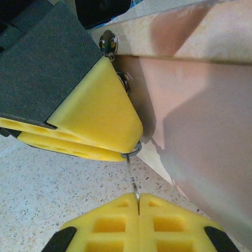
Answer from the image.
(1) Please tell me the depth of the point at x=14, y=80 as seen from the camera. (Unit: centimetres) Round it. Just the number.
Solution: 8
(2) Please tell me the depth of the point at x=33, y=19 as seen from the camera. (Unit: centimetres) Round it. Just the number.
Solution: 9
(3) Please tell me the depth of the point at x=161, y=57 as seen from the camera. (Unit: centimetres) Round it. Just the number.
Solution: 8
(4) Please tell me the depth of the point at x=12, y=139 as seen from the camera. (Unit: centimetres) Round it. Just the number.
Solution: 38
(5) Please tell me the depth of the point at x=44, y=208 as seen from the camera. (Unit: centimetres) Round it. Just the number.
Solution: 24
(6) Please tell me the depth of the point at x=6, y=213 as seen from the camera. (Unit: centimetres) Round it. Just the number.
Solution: 26
